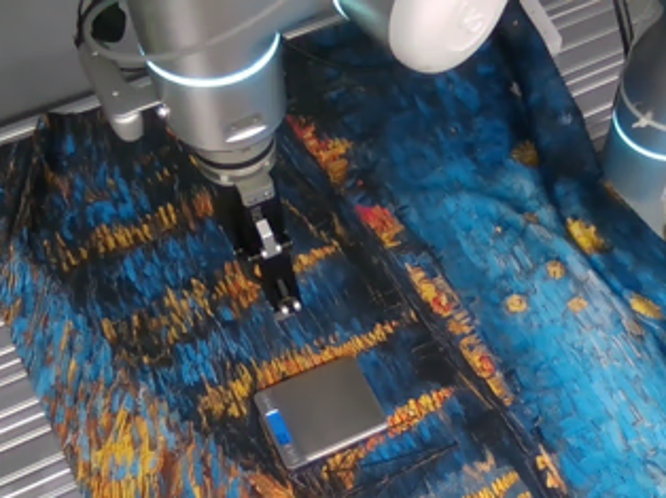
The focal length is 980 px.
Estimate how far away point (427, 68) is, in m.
0.662
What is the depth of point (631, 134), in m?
1.086
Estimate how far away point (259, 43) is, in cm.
68.4
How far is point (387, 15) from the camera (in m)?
0.631
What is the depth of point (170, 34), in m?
0.653
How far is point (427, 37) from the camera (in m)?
0.632
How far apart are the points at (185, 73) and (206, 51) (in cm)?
2.7
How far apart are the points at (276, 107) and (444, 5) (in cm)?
18.2
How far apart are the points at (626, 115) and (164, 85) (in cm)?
56.1
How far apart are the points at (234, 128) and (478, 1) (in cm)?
20.9
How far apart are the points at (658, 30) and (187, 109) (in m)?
0.509
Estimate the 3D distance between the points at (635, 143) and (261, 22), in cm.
54.3
